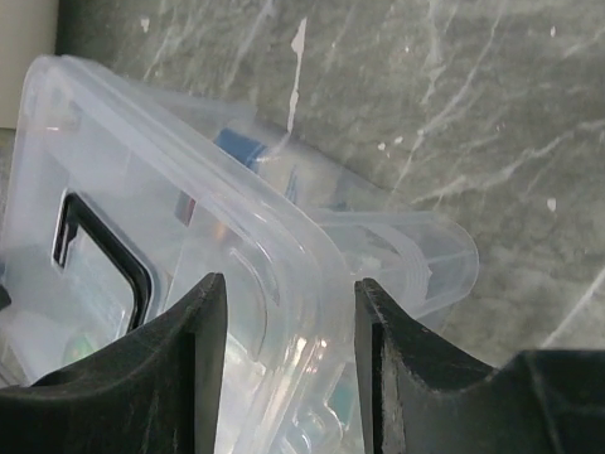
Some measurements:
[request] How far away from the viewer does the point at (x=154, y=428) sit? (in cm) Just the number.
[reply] 8.1
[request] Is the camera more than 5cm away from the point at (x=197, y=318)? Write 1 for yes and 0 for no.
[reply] 1
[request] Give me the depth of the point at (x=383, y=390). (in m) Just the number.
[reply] 0.105
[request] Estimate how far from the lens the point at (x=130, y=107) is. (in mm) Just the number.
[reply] 198
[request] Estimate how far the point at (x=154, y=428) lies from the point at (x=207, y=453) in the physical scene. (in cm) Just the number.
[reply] 4.6
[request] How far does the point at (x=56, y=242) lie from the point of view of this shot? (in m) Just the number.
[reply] 0.236
